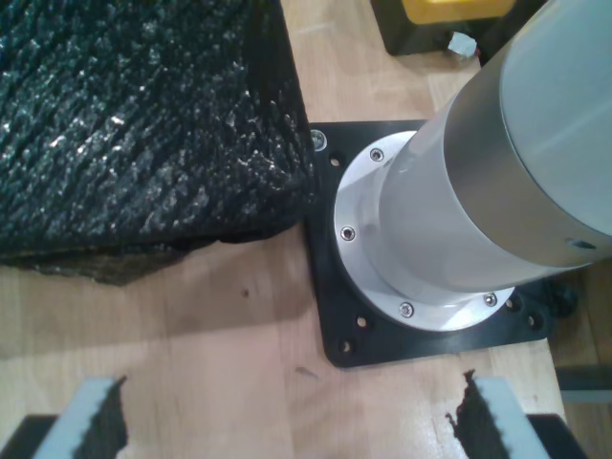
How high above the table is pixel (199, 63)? approximately 96 millimeters
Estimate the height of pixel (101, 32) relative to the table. approximately 97 millimeters
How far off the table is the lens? approximately 319 millimeters
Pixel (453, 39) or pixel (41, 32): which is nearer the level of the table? pixel (453, 39)
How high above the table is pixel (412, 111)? approximately 0 millimeters
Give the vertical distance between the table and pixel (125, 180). approximately 100 millimeters
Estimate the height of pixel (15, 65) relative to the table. approximately 99 millimeters
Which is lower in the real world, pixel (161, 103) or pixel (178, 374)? pixel (178, 374)
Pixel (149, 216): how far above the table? approximately 98 millimeters
